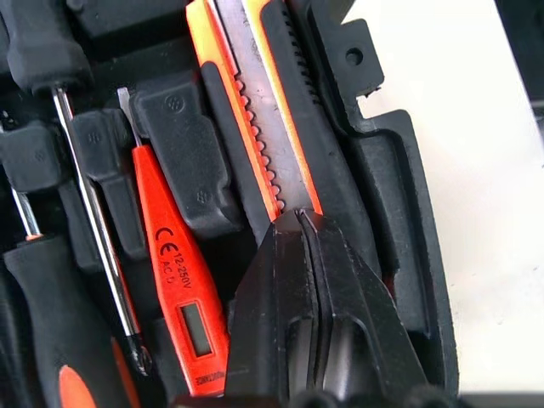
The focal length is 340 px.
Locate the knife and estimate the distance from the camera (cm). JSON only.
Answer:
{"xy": [268, 127], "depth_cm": 10.0}

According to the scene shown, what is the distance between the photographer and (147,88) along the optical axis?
0.312 ft

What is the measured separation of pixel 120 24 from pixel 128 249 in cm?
6.6

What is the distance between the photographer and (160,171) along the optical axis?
0.325ft

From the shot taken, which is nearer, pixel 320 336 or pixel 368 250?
pixel 320 336

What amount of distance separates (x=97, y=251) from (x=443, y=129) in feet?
0.383

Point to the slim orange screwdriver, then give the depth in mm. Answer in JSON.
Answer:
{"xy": [173, 280], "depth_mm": 99}

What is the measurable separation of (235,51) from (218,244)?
59 millimetres

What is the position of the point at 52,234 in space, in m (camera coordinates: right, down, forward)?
(-0.068, 0.009, 0.103)

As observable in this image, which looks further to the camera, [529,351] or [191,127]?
[529,351]

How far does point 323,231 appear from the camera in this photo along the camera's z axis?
8.7 cm

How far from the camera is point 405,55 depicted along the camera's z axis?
0.110 m

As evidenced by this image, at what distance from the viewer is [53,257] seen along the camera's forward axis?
9.9 cm

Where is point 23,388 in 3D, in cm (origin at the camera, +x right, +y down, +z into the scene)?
(-7.5, 5.4, 10.0)

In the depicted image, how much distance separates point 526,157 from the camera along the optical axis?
110 mm

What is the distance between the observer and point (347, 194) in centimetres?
9.6

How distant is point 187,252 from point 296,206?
0.114 feet

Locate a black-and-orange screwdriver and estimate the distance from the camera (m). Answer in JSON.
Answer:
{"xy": [63, 341], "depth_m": 0.096}

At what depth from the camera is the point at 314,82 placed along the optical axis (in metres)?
0.100

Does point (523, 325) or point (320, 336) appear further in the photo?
point (523, 325)
